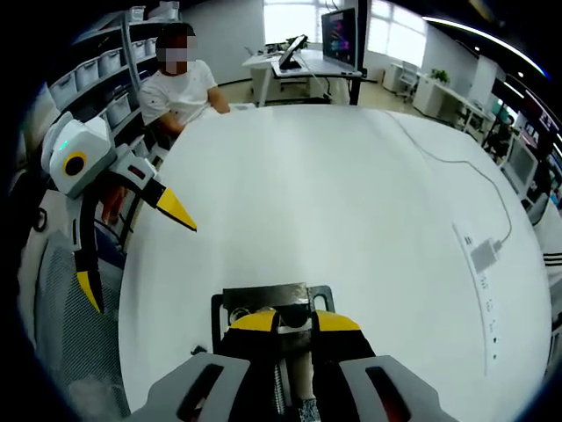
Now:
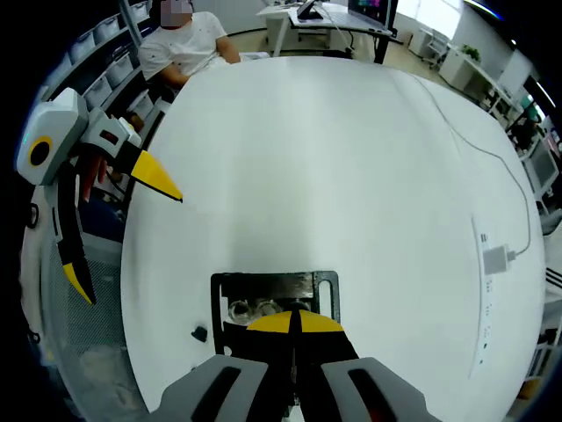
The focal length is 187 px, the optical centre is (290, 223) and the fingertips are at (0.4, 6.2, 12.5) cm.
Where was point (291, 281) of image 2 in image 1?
[288, 290]
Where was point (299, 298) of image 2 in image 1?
[296, 304]
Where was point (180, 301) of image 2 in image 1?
[179, 322]
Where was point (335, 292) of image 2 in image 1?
[329, 303]
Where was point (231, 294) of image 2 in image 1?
[231, 307]
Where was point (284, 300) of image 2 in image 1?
[284, 306]
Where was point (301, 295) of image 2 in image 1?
[298, 302]
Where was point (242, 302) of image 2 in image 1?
[244, 311]
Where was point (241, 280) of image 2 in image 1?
[242, 291]
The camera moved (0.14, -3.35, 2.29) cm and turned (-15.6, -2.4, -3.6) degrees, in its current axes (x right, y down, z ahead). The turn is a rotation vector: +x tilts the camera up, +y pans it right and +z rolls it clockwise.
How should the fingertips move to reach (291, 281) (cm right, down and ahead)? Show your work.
Match in image 1: (288, 290)
Lens distortion: small
With the camera's turn undone = (288, 290) rotated by (15.6, 2.4, 3.6) degrees = (293, 236)
Disparity in y = 236 - 281 = -45 px
Pixels from centre = 236 - 223 = 13 px
Depth = (focal length × move down - pixels from centre × move ahead) / disparity = (187 × (-3.35) - 13 × 2.29) / (-45) = (-626.45 - 29.77) / (-45) = -656.22 / (-45) = 14.6 cm
Right of the camera ≈ 0.1 cm
Down from the camera ≈ 4.7 cm
From the fingertips = (right, down, depth) - fingertips = (0.1, 4.7, 14.6) - (0.4, 6.2, 12.5) = (-0.3, -1.5, 2.1) cm
Between the fingers? no
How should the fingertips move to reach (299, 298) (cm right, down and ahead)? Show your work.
Match in image 1: (296, 304)
Lens distortion: small
With the camera's turn undone = (296, 304) rotated by (15.6, 2.4, 3.6) degrees = (300, 249)
Disparity in y = 249 - 298 = -49 px
Pixels from centre = 249 - 223 = 26 px
Depth = (focal length × move down - pixels from centre × move ahead) / disparity = (187 × (-3.35) - 26 × 2.29) / (-49) = (-626.45 - 59.54) / (-49) = -685.99 / (-49) = 14.0 cm
Right of the camera ≈ 0.7 cm
Down from the camera ≈ 6.0 cm
From the fingertips = (right, down, depth) - fingertips = (0.7, 6.0, 14.0) - (0.4, 6.2, 12.5) = (0.3, -0.2, 1.5) cm
Between the fingers? maybe
